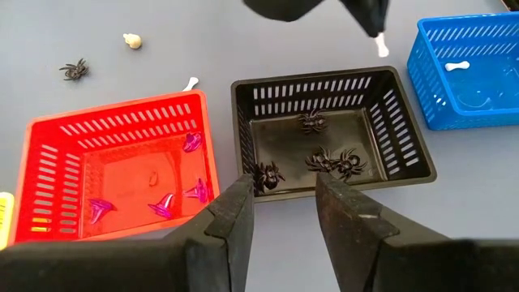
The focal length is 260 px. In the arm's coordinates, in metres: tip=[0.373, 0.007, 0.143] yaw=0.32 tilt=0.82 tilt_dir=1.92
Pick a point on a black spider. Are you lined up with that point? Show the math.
Black spider: pixel (312, 121)
Where the gripper would land if lowered vertically: (274, 237)
Error right in the image ≈ 0.043 m
Error up in the image ≈ 0.117 m
Image right, in the arm's axes = (cos(yaw), sin(yaw)) = (cos(0.32), sin(0.32)) = (0.949, 0.315)
Image up, in the arm's axes = (-sin(yaw), cos(yaw)) = (-0.315, 0.949)
Move = error right * image right + error up * image up = 0.043 * (0.949, 0.315) + 0.117 * (-0.315, 0.949) = (0.004, 0.125) m
New position = tip + move = (0.373, 0.007) + (0.004, 0.125) = (0.377, 0.132) m
Length of the move = sqrt(0.004^2 + 0.125^2) = 0.125 m
Lined up (within 0.02 m)? 0.125 >= 0.02, so no
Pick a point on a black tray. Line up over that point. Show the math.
Black tray: pixel (359, 97)
Where the gripper would land if lowered vertically: (274, 237)
Error right in the image ≈ 0.090 m
Error up in the image ≈ 0.135 m
Image right, in the arm's axes = (cos(yaw), sin(yaw)) = (cos(0.32), sin(0.32)) = (0.949, 0.315)
Image up, in the arm's axes = (-sin(yaw), cos(yaw)) = (-0.315, 0.949)
Move = error right * image right + error up * image up = 0.090 * (0.949, 0.315) + 0.135 * (-0.315, 0.949) = (0.043, 0.156) m
New position = tip + move = (0.373, 0.007) + (0.043, 0.156) = (0.416, 0.163) m
Length of the move = sqrt(0.043^2 + 0.156^2) = 0.162 m
Already lined up (within 0.02 m)? 0.162 >= 0.02, so no
